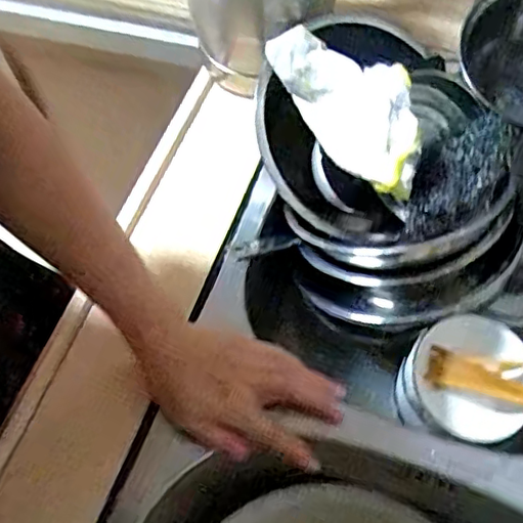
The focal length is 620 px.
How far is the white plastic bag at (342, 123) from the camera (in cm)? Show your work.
Opposite edges: (298, 25), (406, 199)
Physical size ≈ 17.6 cm
Size in pixels = √((406 − 298)² + (199 − 25)²) = 205 px
Depth = focal length × physical size / size in pixels = 620 × 17.6 / 205 = 53.2 cm
